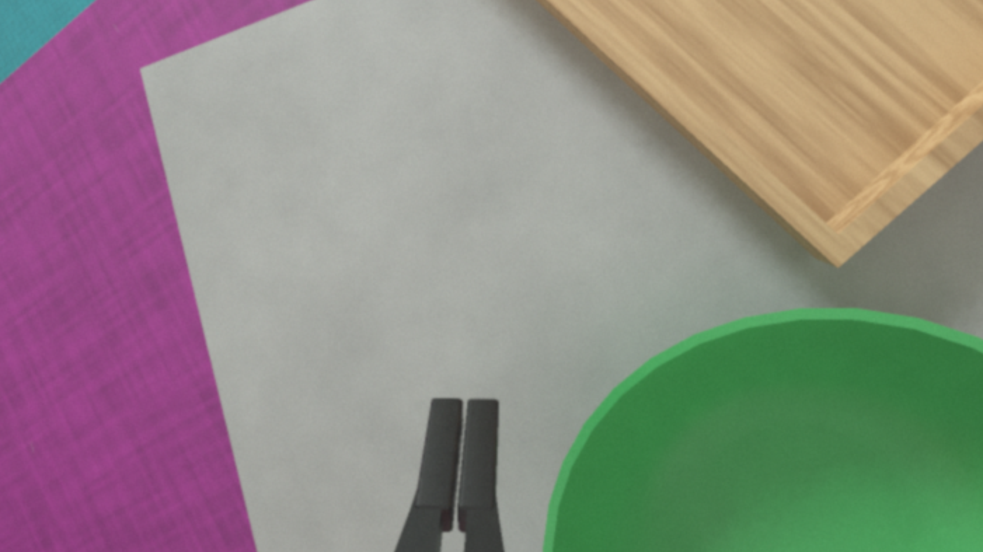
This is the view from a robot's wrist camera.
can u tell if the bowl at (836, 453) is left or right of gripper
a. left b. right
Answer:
b
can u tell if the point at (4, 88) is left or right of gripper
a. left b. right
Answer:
a
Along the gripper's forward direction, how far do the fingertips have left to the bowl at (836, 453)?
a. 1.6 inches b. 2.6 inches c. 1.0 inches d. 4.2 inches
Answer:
c
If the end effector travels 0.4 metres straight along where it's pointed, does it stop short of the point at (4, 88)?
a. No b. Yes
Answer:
a
